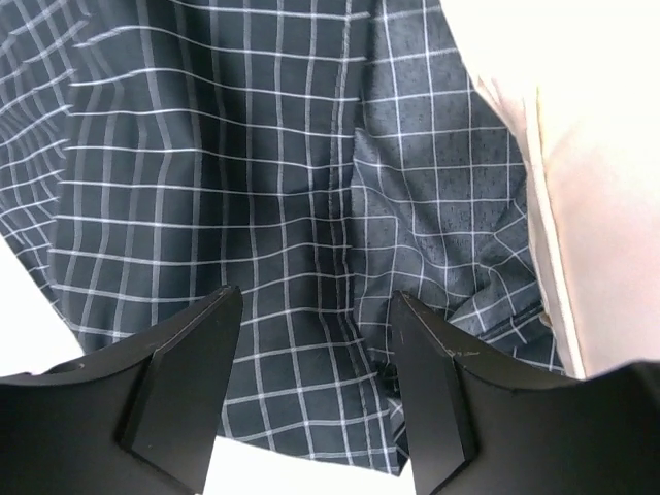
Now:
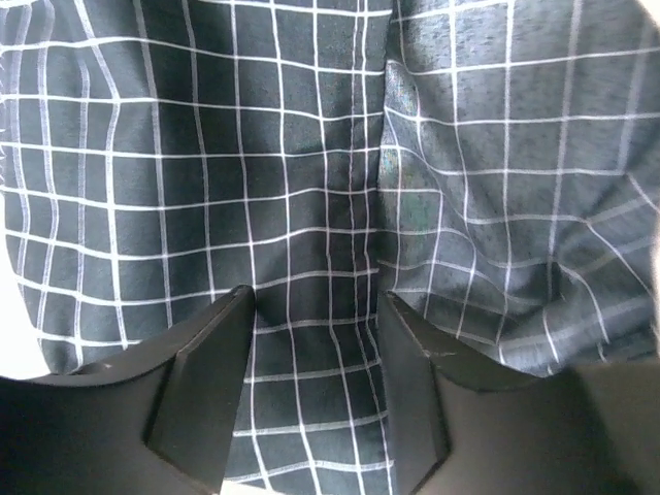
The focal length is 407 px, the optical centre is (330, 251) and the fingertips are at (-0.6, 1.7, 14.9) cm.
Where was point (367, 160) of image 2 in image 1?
[342, 196]
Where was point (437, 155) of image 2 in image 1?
[392, 189]
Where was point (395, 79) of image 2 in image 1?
[362, 140]
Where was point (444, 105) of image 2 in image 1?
[394, 158]
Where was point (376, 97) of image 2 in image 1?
[348, 152]
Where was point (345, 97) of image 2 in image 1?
[326, 152]
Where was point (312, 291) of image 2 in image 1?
[305, 286]
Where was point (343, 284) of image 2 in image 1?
[328, 283]
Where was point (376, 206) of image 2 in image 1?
[350, 229]
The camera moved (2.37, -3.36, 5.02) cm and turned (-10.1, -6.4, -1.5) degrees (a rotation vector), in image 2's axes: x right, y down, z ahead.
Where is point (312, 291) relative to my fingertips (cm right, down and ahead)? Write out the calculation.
In image 1: (305, 286)
Lens distortion: small
Without the rotation = (305, 286) rotated by (10.1, 6.4, 1.5) degrees = (351, 214)
Parallax in y = 214 − 291 = -77 px
Pixels from centre = 214 − 251 = -37 px
Depth = (focal length × move down − pixels from centre × move ahead) ÷ parallax = (407 × (-3.36) − (-37) × 5.02) ÷ (-77) = (-1367.52 − (-185.74)) ÷ (-77) = -1181.78 ÷ (-77) = 15.3 cm
Right of the camera = (x − centre x) × depth ÷ focal length = (312 − 330) × 15.3 ÷ 407 = -0.7 cm
Down from the camera = (y − centre y) × depth ÷ focal length = (291 − 251) × 15.3 ÷ 407 = 1.5 cm
Offset = (right, down, depth) − fingertips = (-0.7, 1.5, 15.3) − (-0.6, 1.7, 14.9) = (-0.1, -0.2, 0.4) cm
Would closing now pinch that exact spot? yes
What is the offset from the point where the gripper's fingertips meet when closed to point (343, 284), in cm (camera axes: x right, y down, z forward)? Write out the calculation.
In image 1: (328, 283)
Lens distortion: small
Without the rotation = (328, 283) rotated by (10.1, 6.4, 1.5) degrees = (374, 212)
Parallax in y = 212 − 284 = -72 px
Pixels from centre = 212 − 251 = -39 px
Depth = (focal length × move down − pixels from centre × move ahead) ÷ parallax = (407 × (-3.36) − (-39) × 5.02) ÷ (-72) = (-1367.52 − (-195.78)) ÷ (-72) = -1171.74 ÷ (-72) = 16.3 cm
Right of the camera = (x − centre x) × depth ÷ focal length = (343 − 330) × 16.3 ÷ 407 = 0.5 cm
Down from the camera = (y − centre y) × depth ÷ focal length = (284 − 251) × 16.3 ÷ 407 = 1.3 cm
Offset = (right, down, depth) − fingertips = (0.5, 1.3, 16.3) − (-0.6, 1.7, 14.9) = (1.1, -0.4, 1.4) cm
Would closing now pinch that exact spot? maybe
